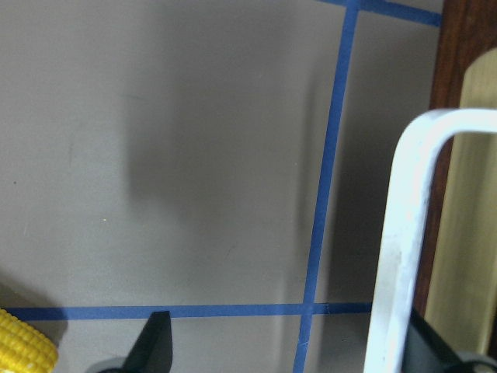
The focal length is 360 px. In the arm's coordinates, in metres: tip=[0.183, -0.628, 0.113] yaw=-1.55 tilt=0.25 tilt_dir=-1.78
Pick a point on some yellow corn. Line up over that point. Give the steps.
Yellow corn: pixel (26, 351)
Spot straight below the gripper: (229, 238)
Error right in the image ≈ -0.137 m
Error up in the image ≈ -0.051 m
Image right, in the arm's axes = (cos(yaw), sin(yaw)) = (cos(-1.55), sin(-1.55)) = (0.021, -1.000)
Image up, in the arm's axes = (-sin(yaw), cos(yaw)) = (1.000, 0.021)
Move = error right × image right + error up × image up = -0.137 × (0.021, -1.000) + (-0.051) × (1.000, 0.021) = (-0.054, 0.136) m
New position = tip + move = (0.183, -0.628) + (-0.054, 0.136) = (0.129, -0.492) m
Length of the move = √((-0.054)² + 0.136²) = 0.146 m
Lined up before moving (within 0.02 m)? 0.146 ≥ 0.02, so no
